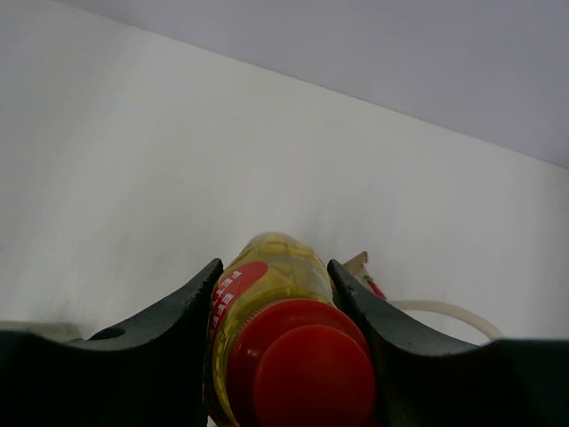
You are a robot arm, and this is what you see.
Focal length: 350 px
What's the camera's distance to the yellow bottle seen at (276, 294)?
Looking through the camera, the yellow bottle seen at (276, 294) is about 0.089m away.

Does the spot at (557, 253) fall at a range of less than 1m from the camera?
Yes

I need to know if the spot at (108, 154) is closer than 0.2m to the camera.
No

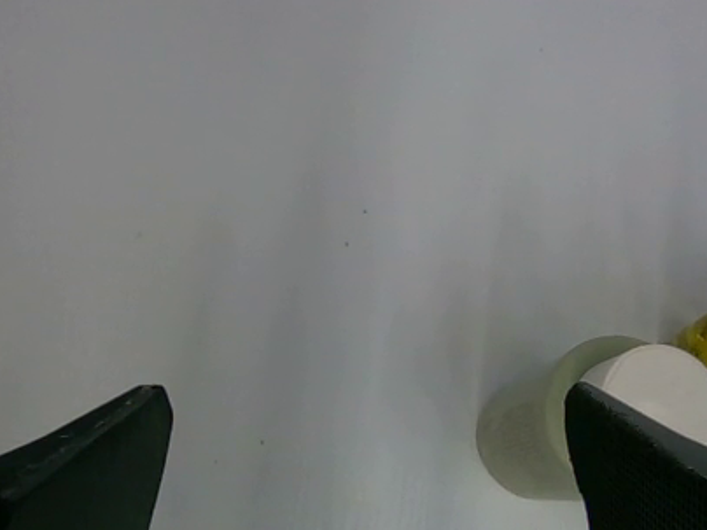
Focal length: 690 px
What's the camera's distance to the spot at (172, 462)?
Looking through the camera, the spot at (172, 462) is about 0.374m away.

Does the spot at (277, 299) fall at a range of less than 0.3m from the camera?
No

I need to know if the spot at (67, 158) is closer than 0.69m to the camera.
Yes

